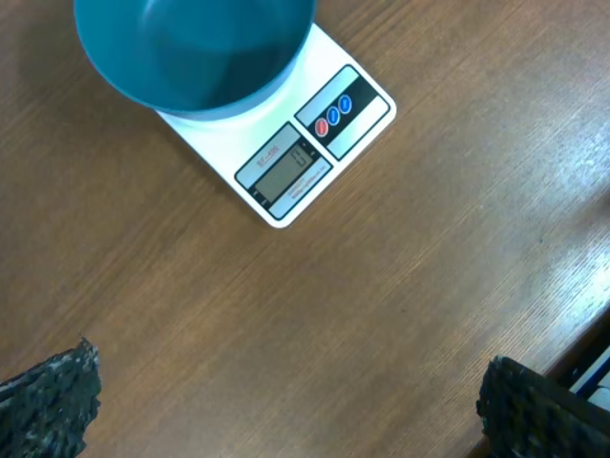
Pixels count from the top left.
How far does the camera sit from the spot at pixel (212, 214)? Approximately 370 millimetres.
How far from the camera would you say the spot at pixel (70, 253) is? Approximately 367 millimetres.
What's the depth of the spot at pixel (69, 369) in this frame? Approximately 83 millimetres.
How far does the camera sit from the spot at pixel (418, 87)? Approximately 380 millimetres.
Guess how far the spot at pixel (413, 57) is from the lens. Approximately 383 millimetres.
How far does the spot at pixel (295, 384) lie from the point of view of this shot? Approximately 356 millimetres.
